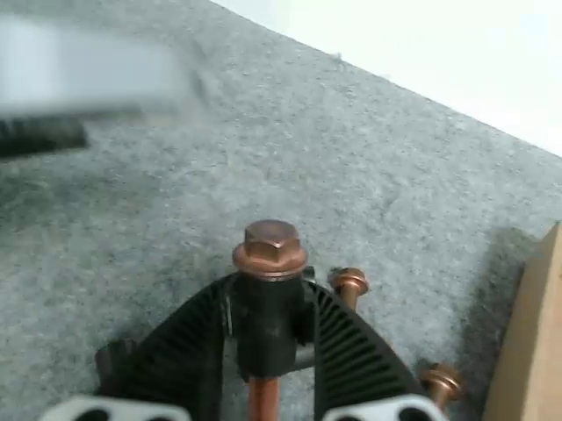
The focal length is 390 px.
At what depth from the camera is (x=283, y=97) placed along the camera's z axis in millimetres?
376

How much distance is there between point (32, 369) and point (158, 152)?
6.39 inches

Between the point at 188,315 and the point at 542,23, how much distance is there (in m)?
0.39

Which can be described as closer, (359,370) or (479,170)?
(359,370)

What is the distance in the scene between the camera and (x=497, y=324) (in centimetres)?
23.4

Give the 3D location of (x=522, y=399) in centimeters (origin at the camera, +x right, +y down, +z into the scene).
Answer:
(9.4, 7.7, 16.2)

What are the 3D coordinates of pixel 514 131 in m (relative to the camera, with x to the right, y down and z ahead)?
(0.227, -0.081, 0.405)

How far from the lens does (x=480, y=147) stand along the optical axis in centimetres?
37.4

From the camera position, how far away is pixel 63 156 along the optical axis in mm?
269

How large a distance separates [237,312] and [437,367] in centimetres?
12.9

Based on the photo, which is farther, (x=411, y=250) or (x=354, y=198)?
(x=354, y=198)

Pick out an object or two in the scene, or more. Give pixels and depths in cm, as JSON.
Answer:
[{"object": "bolt", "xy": [270, 246], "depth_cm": 10.4}, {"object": "black sleeve", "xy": [266, 329], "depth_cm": 10.8}]

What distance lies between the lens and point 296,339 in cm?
11.5

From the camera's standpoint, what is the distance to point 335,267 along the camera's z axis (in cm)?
24.2

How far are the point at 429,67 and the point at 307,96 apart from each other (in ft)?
0.45

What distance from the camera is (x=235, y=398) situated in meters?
0.18

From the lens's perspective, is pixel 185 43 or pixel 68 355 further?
pixel 185 43

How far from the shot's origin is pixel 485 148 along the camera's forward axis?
14.73 inches
